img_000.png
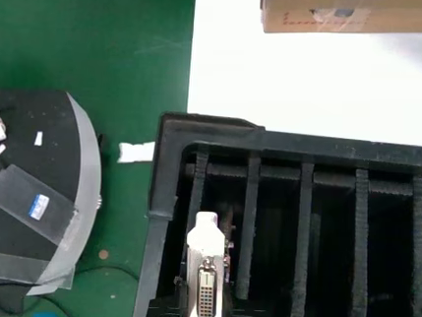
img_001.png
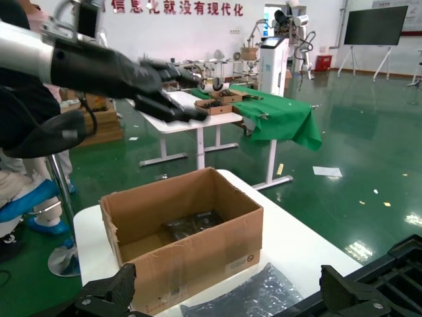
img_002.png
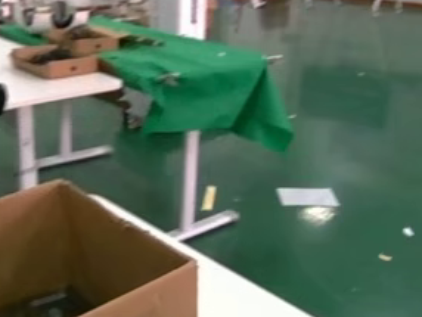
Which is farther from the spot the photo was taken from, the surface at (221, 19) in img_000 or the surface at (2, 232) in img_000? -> The surface at (2, 232) in img_000
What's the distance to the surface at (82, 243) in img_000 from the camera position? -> About 92.9 cm
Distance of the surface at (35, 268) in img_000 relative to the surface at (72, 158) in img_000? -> About 25.7 cm
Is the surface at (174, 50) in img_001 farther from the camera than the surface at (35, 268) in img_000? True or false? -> True
